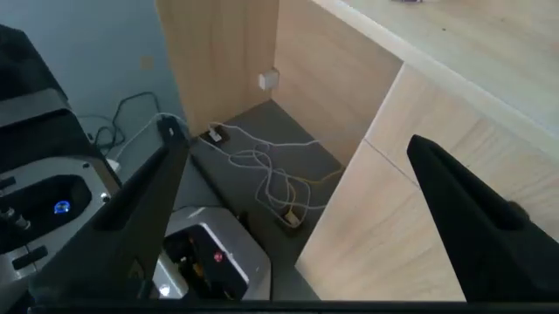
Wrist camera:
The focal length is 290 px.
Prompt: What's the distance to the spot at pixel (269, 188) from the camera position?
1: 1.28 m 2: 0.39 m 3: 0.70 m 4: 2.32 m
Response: 1

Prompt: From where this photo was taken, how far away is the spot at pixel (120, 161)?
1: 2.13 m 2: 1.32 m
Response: 2

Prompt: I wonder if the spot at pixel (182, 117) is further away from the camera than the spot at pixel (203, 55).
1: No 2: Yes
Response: 2

